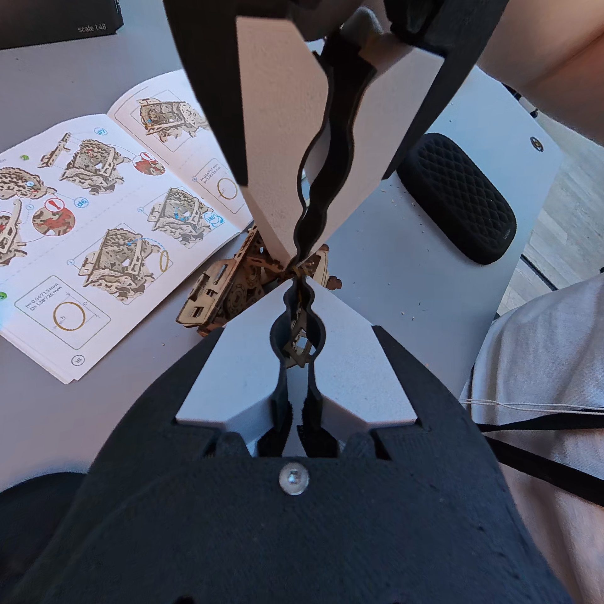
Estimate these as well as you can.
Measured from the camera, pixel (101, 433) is 14.7 centimeters away.
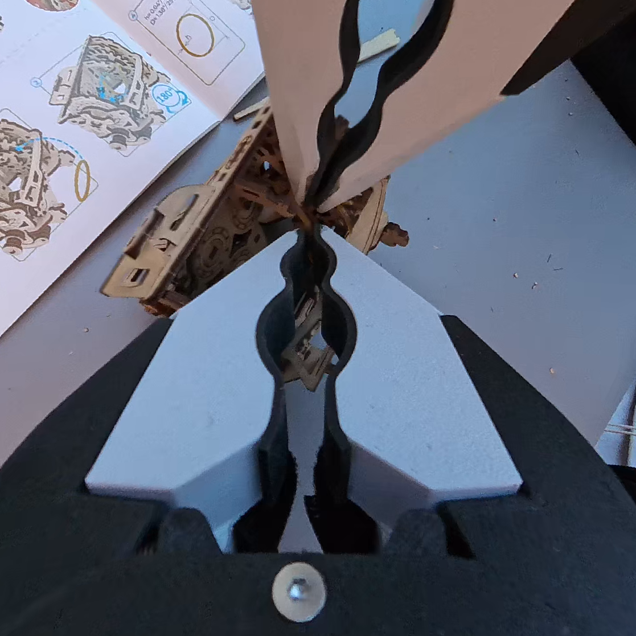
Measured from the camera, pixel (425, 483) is 6.8 centimeters away.
